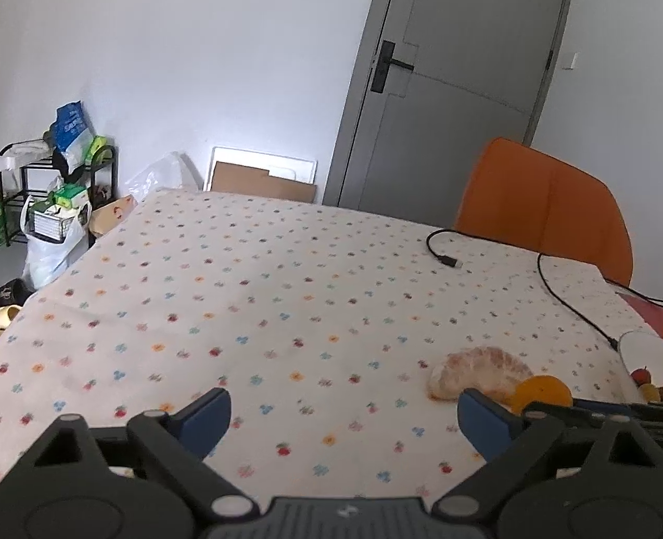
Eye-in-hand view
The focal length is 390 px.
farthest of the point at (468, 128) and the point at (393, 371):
The point at (468, 128)
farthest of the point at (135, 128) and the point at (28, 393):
The point at (135, 128)
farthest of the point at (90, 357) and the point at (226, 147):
The point at (226, 147)
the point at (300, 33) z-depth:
1.38 metres
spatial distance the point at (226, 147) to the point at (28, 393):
1.57 metres
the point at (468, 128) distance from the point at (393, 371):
1.61 metres
